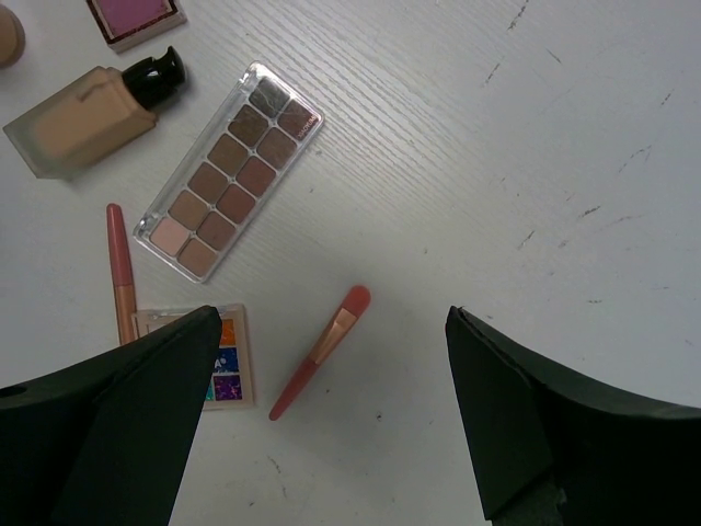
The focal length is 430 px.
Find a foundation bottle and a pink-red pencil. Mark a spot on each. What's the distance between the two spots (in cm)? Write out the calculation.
Foundation bottle: pixel (82, 119), depth ≈ 22.9 cm
Pink-red pencil: pixel (319, 353), depth ≈ 28.1 cm
Offset in the image plane ≈ 18.4 cm
Depth offset = 28.1 - 22.9 = 5.2 cm
Distance = √(offset in the image plane² + depth offset²) = √(18.4² + 5.2²) = 19.1 cm
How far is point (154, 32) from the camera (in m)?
0.245
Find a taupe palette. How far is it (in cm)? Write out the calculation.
Pixel: (228, 169)
Edges: (165, 259), (291, 88)
Apparent span = √((291 - 165)² + (259 - 88)²) = 212 px
Physical span ≈ 13.2 cm
Depth = focal length × physical span / apparent span = 430 × 13.2 / 212 = 26.8 cm
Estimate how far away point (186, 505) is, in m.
0.307
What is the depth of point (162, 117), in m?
0.257
